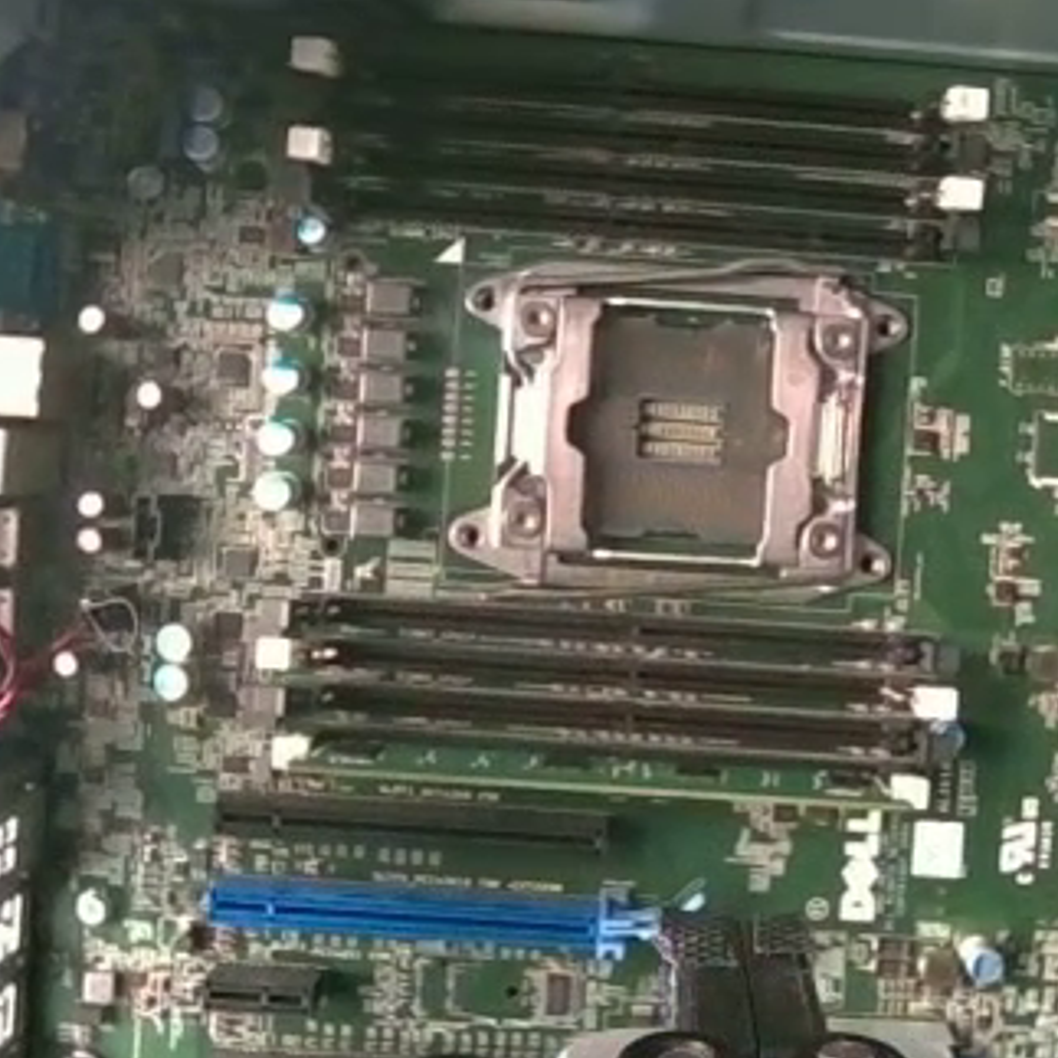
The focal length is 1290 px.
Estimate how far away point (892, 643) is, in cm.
30.1
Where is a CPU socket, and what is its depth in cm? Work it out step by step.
Position in the image: (673, 404)
Edge pixels: (678, 273), (678, 587)
Apparent size = 587 - 273 = 314 px
Actual size: about 7.4 cm
Depth = focal length * actual size / apparent size = 1290 * 7.4 / 314 = 30.4 cm
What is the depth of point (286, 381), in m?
0.298
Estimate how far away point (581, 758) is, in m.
0.304
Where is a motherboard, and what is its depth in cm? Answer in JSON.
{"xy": [607, 440], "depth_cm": 30.3}
